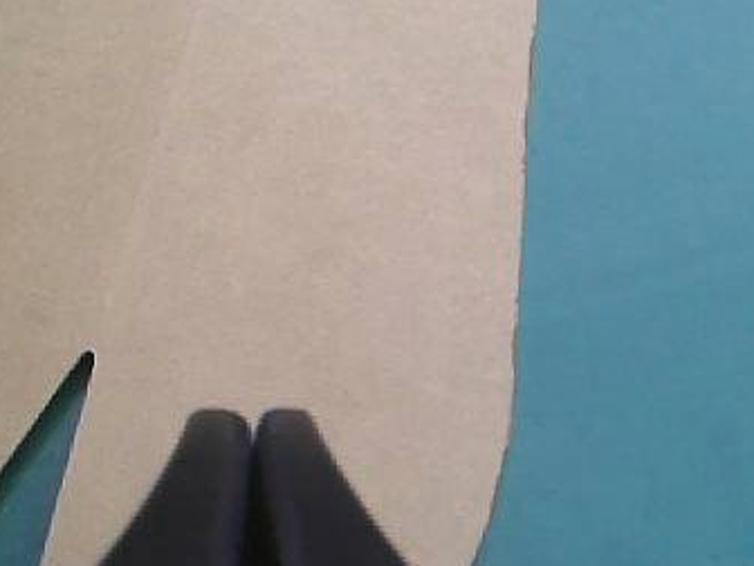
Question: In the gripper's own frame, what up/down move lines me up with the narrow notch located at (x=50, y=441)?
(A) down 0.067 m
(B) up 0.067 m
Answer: (A)

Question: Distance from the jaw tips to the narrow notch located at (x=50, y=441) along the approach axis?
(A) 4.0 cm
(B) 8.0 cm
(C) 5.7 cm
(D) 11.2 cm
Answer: (D)

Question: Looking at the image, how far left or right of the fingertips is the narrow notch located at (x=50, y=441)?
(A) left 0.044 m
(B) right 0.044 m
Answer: (A)

